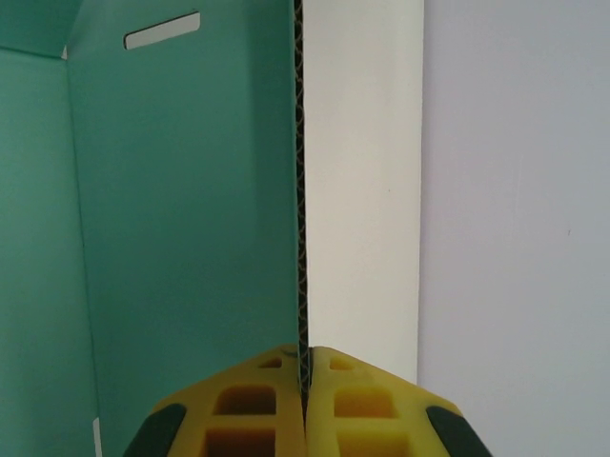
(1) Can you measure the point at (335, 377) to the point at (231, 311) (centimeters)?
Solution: The Euclidean distance from the point at (335, 377) to the point at (231, 311) measures 6.1 cm.
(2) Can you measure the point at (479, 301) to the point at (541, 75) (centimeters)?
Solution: The Euclidean distance from the point at (479, 301) to the point at (541, 75) measures 28.3 cm.
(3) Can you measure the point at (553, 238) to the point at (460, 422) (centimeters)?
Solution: The Euclidean distance from the point at (553, 238) to the point at (460, 422) measures 44.9 cm.
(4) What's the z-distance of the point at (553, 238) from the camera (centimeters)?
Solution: The point at (553, 238) sits 42.6 cm from the camera.
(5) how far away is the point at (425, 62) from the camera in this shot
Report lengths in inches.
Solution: The camera is separated from the point at (425, 62) by 18.9 in.
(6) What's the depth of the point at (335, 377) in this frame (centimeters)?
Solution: From the viewpoint of this photo, the point at (335, 377) is 7.4 cm away.
